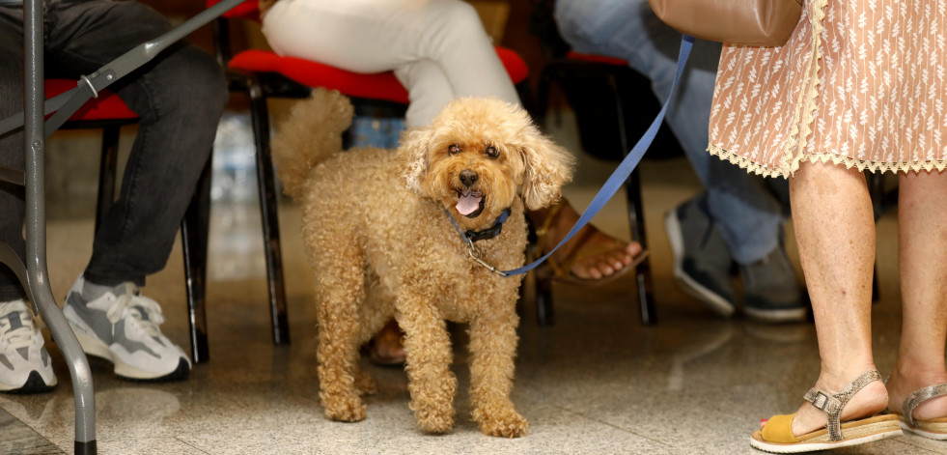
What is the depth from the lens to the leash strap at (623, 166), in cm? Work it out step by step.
Edge pixels: (693, 40), (502, 275)
True span parallel to the image plane ≈ 44.7 cm
Span in pixels = √((693 − 502)² + (275 − 40)²) = 303 px
Focal length ≈ 2060 px
Distance from the camera = focal length × true span / span in pixels = 2060 × 44.7 / 303 = 303.9 cm
